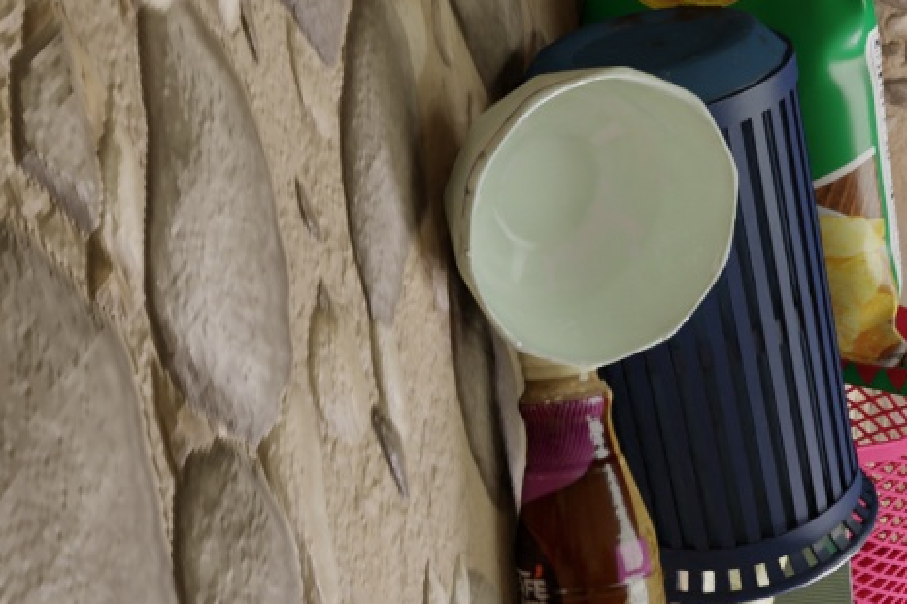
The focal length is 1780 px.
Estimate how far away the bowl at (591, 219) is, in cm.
69.3
